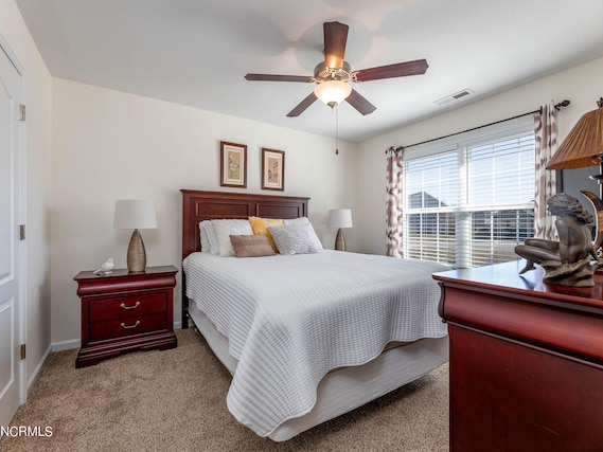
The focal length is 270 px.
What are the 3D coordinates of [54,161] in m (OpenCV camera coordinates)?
(-2.38, -0.62, 2.56)

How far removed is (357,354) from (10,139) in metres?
2.35

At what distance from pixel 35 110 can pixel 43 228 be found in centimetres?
97

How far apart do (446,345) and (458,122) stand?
2.70m

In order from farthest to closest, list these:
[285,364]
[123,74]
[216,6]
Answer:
[123,74] > [216,6] > [285,364]

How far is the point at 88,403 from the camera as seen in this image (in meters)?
1.73

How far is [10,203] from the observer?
5.15ft

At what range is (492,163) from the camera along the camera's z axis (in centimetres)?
314

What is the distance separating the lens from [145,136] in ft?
9.80

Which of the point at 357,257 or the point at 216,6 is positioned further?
the point at 357,257

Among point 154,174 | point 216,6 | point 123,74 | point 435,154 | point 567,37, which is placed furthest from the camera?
point 435,154

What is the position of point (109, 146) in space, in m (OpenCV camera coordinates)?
(-2.01, -0.83, 2.80)

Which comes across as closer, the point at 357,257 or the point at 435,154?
the point at 357,257

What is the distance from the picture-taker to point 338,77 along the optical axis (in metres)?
2.00

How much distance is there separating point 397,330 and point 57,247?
3.10m

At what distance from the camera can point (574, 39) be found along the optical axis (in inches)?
83.5

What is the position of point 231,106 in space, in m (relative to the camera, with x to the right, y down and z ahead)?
(-0.84, -1.44, 3.23)

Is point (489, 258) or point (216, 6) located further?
point (489, 258)

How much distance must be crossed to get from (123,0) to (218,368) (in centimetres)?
268

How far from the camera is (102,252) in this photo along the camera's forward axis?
276 cm

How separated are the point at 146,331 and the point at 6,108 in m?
1.92

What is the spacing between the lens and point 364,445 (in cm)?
144

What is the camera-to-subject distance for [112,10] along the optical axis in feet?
5.86
